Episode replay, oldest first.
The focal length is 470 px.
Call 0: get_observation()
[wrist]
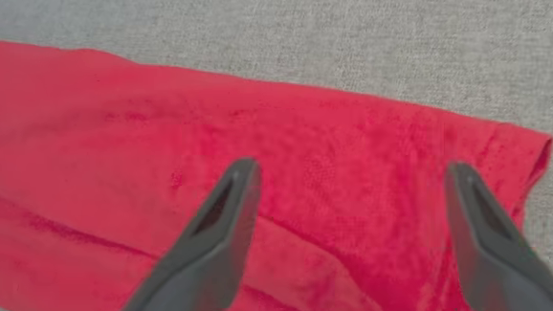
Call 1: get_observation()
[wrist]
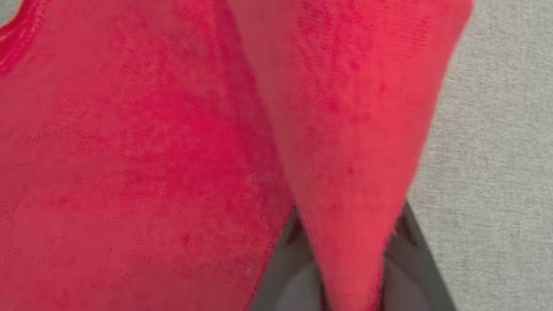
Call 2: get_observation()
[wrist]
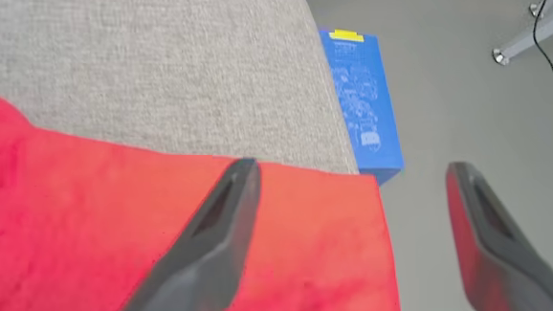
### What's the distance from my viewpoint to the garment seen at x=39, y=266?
18.6 centimetres

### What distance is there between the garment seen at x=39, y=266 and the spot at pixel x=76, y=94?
9.0 centimetres

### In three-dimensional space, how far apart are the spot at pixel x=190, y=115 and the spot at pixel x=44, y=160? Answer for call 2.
8.1 centimetres

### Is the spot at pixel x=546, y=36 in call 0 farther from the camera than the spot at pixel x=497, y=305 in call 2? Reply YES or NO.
YES

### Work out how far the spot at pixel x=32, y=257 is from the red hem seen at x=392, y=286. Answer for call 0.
19.5 centimetres

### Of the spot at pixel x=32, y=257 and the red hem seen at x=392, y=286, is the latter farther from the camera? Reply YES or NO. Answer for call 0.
NO

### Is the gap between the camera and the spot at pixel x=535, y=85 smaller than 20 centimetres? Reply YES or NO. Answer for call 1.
NO

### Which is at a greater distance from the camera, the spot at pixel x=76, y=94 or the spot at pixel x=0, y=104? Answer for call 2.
The spot at pixel x=76, y=94

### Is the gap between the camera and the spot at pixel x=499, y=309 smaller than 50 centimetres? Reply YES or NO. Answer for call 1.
YES

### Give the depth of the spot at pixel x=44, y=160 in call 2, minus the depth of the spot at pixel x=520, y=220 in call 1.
-4.7 centimetres

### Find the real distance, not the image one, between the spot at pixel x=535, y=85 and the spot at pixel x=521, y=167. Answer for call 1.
5.3 centimetres

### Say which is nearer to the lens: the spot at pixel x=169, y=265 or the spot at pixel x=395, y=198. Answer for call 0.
The spot at pixel x=169, y=265

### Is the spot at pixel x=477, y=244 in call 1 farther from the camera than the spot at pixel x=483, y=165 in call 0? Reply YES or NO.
YES

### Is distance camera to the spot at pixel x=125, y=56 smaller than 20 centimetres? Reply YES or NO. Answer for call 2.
NO

